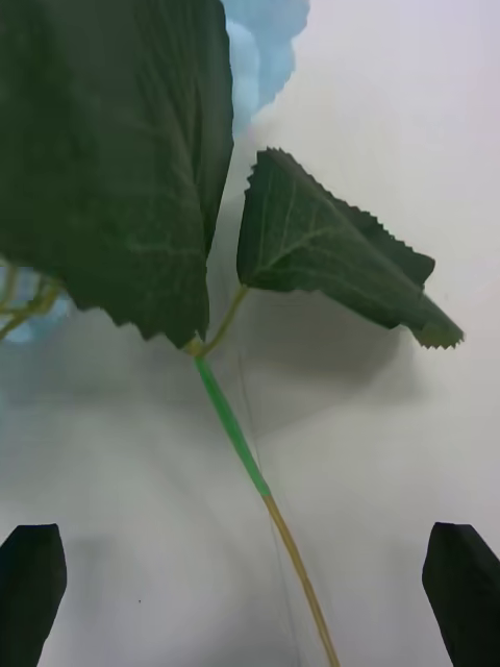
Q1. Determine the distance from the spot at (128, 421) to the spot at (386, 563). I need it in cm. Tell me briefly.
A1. Around 10.4 cm, point to point.

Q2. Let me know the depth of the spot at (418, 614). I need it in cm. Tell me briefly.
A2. About 14.3 cm from the camera.

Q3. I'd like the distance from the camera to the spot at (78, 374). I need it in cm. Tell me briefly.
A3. About 13.2 cm.

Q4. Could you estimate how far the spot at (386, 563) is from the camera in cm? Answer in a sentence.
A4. Its depth is about 14.4 cm.

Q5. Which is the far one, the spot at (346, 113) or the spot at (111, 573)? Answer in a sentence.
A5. The farther one is the spot at (346, 113).

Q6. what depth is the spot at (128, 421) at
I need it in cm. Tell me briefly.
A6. Roughly 13.2 cm.

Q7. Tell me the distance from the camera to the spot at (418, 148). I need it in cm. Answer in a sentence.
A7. I'd estimate 19.2 cm.

